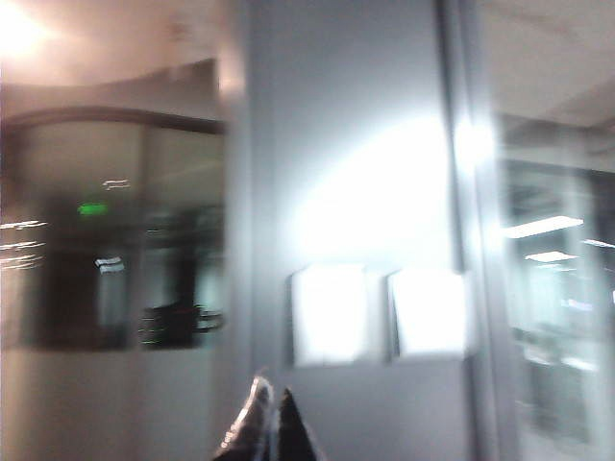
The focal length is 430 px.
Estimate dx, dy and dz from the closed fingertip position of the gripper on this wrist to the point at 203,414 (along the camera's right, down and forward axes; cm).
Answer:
(-62.8, 100.0, 239.0)

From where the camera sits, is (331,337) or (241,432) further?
(331,337)

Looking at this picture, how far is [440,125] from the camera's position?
1.636 feet

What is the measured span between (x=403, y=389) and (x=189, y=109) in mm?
2238

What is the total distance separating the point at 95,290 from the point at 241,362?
2508mm

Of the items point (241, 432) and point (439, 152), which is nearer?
point (241, 432)

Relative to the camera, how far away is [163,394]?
245.4cm

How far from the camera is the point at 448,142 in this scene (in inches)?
19.61

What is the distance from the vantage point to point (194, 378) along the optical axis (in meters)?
2.516

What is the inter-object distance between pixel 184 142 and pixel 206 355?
1290mm

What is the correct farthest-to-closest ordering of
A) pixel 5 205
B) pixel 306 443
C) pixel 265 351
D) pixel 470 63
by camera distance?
pixel 5 205 > pixel 470 63 > pixel 265 351 > pixel 306 443

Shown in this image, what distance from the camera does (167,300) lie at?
2.670 m

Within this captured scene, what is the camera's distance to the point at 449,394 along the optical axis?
44.4 cm

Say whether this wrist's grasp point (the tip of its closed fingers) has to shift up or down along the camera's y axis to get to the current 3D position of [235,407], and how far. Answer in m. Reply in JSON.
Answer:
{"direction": "down", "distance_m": 0.111}

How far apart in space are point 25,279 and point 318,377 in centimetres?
264.8

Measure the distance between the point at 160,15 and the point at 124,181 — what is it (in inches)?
46.74

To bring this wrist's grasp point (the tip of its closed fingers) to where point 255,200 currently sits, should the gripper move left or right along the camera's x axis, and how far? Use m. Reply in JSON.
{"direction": "left", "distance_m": 0.047}

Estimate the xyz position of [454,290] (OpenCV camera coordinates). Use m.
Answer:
(0.146, 0.062, 0.460)

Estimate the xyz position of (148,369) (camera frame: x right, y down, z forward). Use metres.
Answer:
(-0.940, 0.775, 2.466)

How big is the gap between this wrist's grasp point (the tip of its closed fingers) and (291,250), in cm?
31.6

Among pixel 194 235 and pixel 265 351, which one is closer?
pixel 265 351

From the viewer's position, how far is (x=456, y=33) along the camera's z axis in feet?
1.674

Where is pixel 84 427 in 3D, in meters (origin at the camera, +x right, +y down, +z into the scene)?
(-1.221, 1.036, 2.309)

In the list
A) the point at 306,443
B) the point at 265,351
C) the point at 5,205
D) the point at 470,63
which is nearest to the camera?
the point at 306,443

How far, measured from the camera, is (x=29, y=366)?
7.662ft

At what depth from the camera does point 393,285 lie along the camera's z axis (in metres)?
0.439

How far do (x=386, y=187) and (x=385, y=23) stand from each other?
0.194 meters
